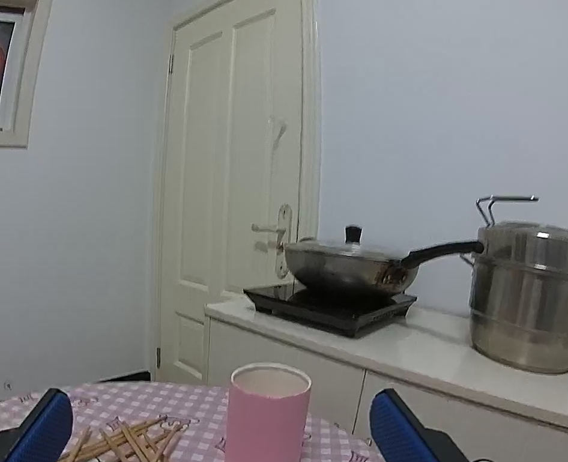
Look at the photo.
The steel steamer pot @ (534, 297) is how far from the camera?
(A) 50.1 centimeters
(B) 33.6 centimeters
A
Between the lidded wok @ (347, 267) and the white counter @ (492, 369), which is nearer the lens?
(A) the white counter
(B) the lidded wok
A
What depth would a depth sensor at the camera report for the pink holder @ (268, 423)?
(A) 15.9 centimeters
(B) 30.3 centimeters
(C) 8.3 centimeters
B
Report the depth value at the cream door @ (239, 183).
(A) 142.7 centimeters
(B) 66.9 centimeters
A
